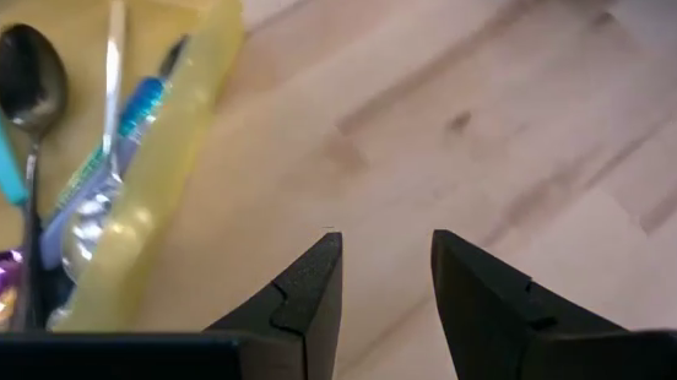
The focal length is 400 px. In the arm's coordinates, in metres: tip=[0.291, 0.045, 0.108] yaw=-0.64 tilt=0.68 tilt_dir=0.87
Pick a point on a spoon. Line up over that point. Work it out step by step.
Spoon: pixel (22, 70)
Spot straight below the gripper: (360, 280)
Gap right in the image ≈ -0.200 m
Gap up in the image ≈ 0.118 m
Image right, in the arm's axes = (cos(yaw), sin(yaw)) = (cos(-0.64), sin(-0.64)) = (0.802, -0.597)
Image up, in the arm's axes = (-sin(yaw), cos(yaw)) = (0.597, 0.802)
Move = gap right × image right + gap up × image up = -0.200 × (0.802, -0.597) + 0.118 × (0.597, 0.802) = (-0.090, 0.214) m
New position = tip + move = (0.291, 0.045) + (-0.090, 0.214) = (0.201, 0.259) m
Distance to move = √((-0.090)² + 0.214²) = 0.232 m
Lined up before the move (within 0.02 m)? 0.232 ≥ 0.02, so no
